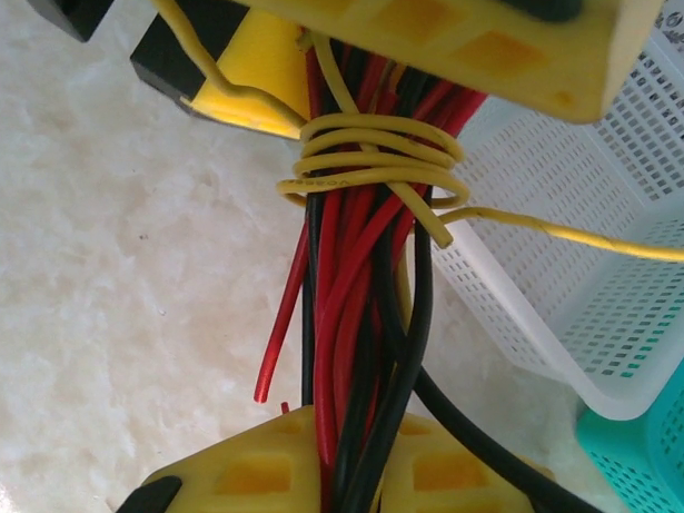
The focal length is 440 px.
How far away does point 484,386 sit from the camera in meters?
0.38

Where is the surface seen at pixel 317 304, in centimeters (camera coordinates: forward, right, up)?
(8.0, -0.4, -0.9)

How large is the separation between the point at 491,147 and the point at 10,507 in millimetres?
476

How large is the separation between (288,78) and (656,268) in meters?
0.44

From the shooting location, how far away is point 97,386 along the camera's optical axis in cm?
28.2

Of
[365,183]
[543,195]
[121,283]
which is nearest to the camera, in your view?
[365,183]

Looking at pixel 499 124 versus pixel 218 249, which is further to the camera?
pixel 499 124

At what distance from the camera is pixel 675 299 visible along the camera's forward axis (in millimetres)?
358

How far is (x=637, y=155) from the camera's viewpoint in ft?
1.59

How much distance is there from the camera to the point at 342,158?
0.08 metres

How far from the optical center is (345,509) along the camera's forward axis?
0.06m

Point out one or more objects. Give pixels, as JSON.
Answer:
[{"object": "cables", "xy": [356, 304]}, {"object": "yellow strand", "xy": [373, 159]}]

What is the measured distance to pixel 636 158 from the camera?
1.587 feet

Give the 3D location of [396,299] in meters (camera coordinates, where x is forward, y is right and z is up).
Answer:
(0.080, 0.010, -0.008)

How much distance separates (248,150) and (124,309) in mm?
160

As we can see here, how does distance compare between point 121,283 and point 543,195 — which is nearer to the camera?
point 121,283

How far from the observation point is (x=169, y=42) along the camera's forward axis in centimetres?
10.3

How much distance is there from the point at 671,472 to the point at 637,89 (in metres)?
0.37
